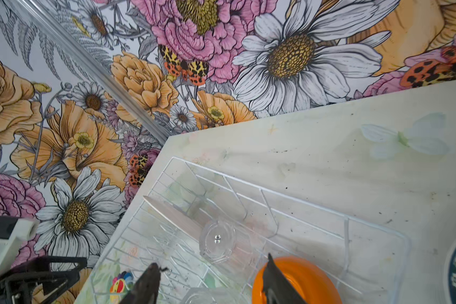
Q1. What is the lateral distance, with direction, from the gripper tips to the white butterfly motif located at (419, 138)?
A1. Around 34.4 centimetres right.

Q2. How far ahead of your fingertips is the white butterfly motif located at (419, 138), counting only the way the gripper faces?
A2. 21.7 centimetres ahead.

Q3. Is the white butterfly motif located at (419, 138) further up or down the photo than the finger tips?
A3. In the photo, the white butterfly motif located at (419, 138) appears further up.

